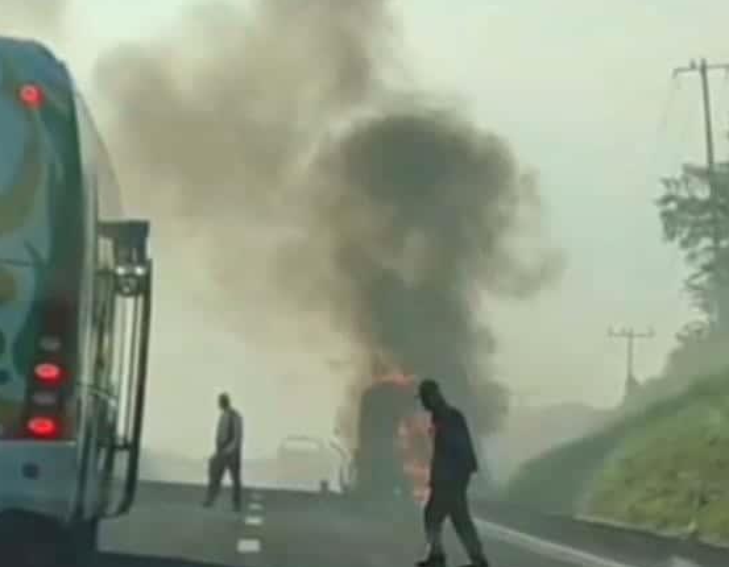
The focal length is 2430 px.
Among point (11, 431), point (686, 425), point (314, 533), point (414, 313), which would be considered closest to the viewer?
point (11, 431)

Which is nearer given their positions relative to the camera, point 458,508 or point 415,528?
point 458,508

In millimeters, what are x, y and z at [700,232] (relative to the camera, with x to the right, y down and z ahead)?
(10474, -1581, 75527)

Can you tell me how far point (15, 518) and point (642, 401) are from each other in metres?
56.0

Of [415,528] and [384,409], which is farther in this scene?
[384,409]

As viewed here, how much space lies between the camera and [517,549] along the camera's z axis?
27028 mm

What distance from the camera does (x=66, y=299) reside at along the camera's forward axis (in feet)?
52.7

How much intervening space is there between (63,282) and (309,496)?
2836 cm

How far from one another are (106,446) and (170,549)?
14.5 feet

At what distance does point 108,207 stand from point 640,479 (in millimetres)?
32131

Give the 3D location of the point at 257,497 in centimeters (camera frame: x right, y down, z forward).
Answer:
(-183, 368, 4173)

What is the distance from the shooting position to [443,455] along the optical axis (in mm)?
22259

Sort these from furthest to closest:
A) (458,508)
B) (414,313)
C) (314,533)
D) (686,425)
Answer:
1. (414,313)
2. (686,425)
3. (314,533)
4. (458,508)

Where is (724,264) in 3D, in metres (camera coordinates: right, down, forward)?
(10.82, -0.57, 72.90)

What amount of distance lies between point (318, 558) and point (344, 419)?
43071 mm

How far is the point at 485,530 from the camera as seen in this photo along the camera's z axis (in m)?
31.9

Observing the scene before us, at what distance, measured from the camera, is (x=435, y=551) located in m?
22.1

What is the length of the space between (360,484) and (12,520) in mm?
40689

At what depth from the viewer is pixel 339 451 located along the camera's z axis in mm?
64464

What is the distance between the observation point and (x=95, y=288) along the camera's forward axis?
16751mm

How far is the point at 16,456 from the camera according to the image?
1602 cm

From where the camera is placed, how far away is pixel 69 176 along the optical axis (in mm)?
16009
